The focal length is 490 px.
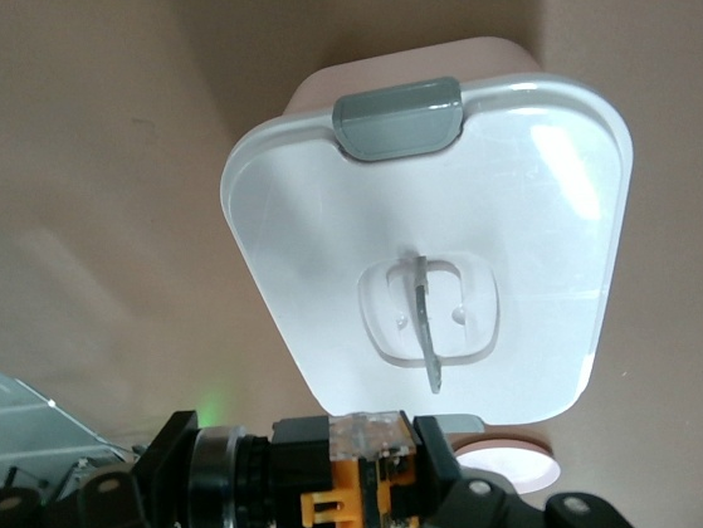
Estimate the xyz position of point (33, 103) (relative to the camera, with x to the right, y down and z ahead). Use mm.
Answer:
(-288, -145, 429)

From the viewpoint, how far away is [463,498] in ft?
0.353

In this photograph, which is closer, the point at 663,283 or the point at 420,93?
the point at 420,93

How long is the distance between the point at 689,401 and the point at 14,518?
2.587 feet

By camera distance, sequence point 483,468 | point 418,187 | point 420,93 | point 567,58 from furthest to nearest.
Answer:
point 483,468 > point 567,58 > point 418,187 > point 420,93

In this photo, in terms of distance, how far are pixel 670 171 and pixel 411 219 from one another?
0.925 ft

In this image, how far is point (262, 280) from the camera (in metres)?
0.346

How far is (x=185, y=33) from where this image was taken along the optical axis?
0.376 metres

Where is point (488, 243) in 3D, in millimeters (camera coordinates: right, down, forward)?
(84, -13, 302)

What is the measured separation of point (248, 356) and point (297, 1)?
470 millimetres

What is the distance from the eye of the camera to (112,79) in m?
0.407

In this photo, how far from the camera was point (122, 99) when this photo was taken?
0.419 metres

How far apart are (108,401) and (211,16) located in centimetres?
68.5

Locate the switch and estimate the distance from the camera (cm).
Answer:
(364, 485), 12.6 cm

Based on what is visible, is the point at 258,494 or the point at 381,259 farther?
the point at 381,259

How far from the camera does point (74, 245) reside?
0.552 m

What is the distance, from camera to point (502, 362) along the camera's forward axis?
0.388 meters

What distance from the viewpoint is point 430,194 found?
0.914 feet
